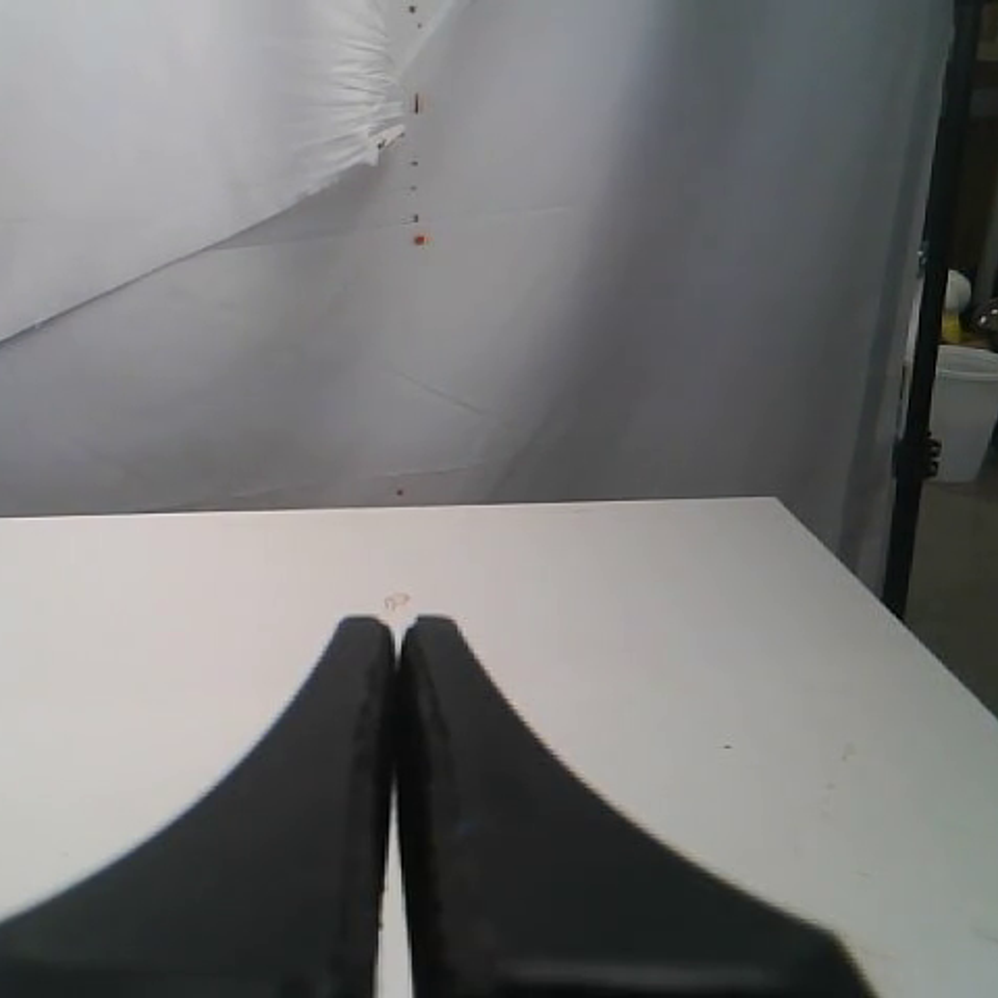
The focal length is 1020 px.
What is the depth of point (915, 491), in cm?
103.6
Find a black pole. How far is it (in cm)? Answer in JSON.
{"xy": [913, 458], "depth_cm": 102.1}
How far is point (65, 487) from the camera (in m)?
1.049
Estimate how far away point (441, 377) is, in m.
1.040
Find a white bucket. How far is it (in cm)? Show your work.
Pixel: (974, 379)
Edges: (963, 480), (982, 350)
Span in pixels = √((982 - 963)² + (480 - 350)²) = 131 px
Real span ≈ 34.9 cm
Depth = focal length · real span / span in pixels = 1020 · 34.9 / 131 = 271.7 cm
